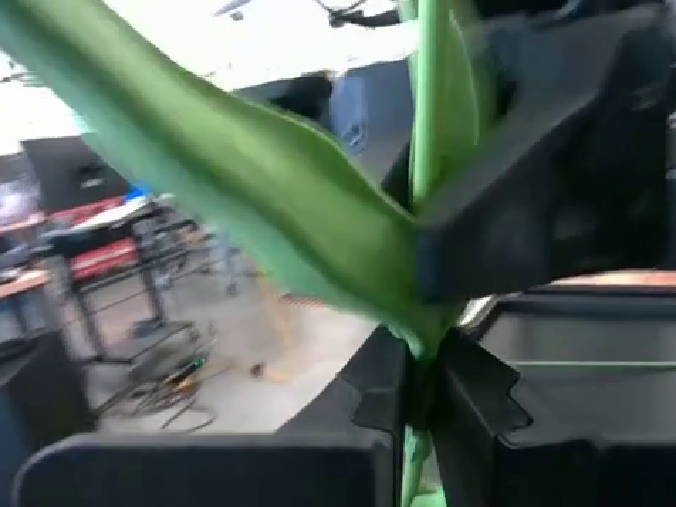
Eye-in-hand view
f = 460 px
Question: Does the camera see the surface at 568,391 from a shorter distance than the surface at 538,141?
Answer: Nope

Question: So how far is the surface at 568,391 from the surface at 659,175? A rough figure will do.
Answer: 50 cm

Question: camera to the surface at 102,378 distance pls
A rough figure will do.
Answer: 291 cm

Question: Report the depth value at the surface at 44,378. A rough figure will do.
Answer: 202 cm

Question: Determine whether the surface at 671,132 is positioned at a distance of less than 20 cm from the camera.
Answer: Yep

